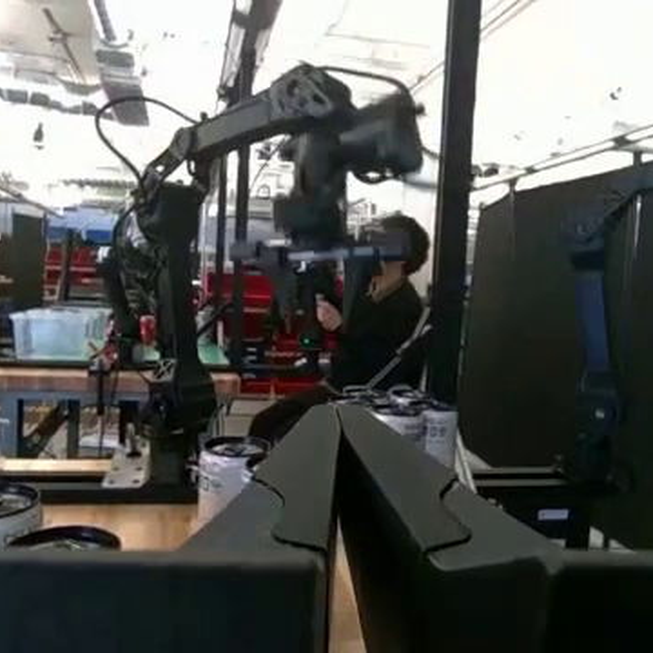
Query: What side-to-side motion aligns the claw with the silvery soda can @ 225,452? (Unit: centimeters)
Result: left 6.1 centimeters
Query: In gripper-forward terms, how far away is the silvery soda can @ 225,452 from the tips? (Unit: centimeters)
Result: approximately 30.3 centimeters
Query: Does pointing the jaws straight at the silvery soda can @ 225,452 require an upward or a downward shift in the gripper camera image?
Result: down
